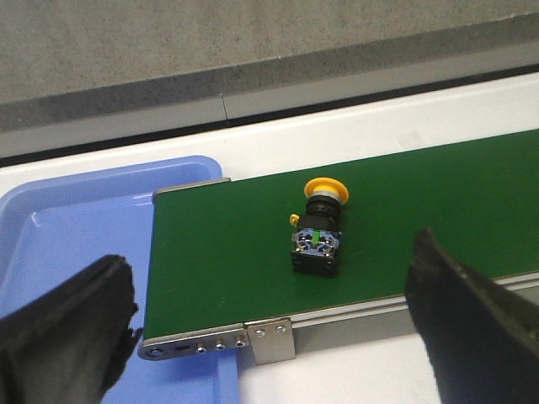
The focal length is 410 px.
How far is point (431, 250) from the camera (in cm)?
9.8
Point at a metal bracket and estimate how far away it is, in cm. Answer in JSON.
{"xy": [270, 337], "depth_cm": 32.2}
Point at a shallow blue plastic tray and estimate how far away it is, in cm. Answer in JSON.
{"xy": [64, 222], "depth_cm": 48.9}
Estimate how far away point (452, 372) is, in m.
0.088
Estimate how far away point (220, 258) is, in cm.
35.1
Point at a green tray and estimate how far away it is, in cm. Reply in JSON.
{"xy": [221, 273], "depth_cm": 34.1}
